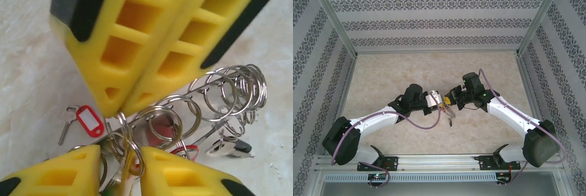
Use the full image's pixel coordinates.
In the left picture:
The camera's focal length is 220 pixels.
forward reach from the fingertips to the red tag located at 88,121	15.3 cm
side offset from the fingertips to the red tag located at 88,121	left 4.0 cm
